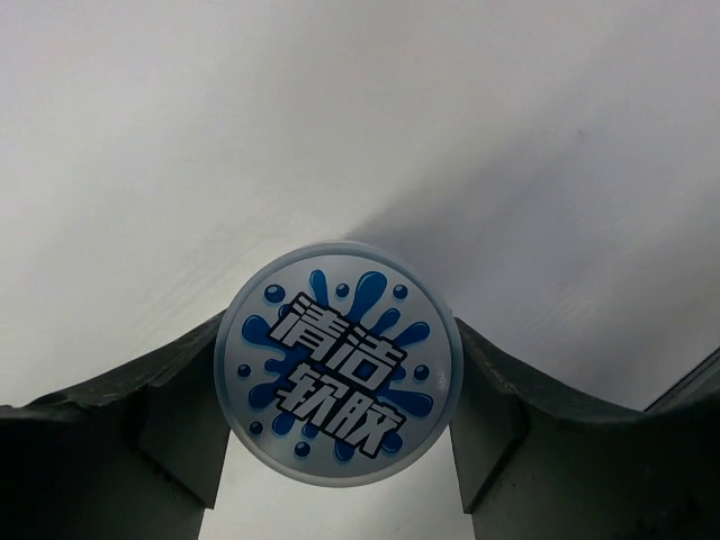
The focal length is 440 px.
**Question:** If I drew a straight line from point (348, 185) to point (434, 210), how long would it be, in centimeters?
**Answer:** 4.3cm.

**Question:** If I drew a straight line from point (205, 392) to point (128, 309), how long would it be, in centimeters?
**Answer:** 13.9cm.

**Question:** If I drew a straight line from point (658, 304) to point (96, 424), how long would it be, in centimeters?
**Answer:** 22.8cm.

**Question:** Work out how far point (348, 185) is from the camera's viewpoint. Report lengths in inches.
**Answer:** 8.3in.

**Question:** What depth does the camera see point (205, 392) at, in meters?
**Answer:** 0.108m.

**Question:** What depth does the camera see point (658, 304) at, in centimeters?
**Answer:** 20.5cm.

